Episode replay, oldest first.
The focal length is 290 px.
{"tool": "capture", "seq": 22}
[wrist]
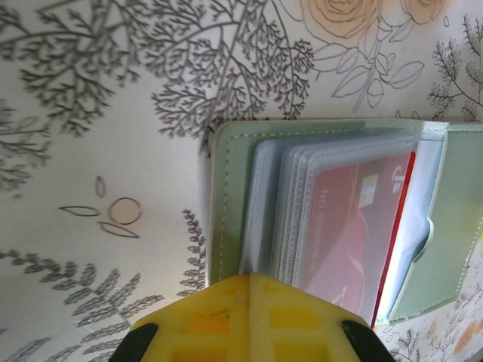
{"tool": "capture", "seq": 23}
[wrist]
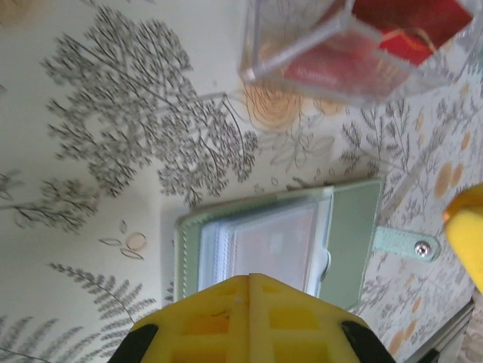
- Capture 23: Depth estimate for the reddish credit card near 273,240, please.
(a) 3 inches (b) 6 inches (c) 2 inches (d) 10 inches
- (b) 6 inches
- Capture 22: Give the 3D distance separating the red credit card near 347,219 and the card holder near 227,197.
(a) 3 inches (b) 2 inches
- (b) 2 inches
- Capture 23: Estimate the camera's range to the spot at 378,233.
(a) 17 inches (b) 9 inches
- (b) 9 inches
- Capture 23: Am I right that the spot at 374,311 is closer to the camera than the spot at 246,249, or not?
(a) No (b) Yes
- (a) No
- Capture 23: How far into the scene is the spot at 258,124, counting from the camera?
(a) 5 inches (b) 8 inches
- (a) 5 inches
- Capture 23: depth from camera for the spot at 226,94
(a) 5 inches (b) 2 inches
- (a) 5 inches
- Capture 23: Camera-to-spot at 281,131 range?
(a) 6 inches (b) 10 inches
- (a) 6 inches
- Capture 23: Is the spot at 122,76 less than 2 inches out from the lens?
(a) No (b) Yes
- (a) No
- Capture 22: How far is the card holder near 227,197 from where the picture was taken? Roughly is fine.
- 3 inches.
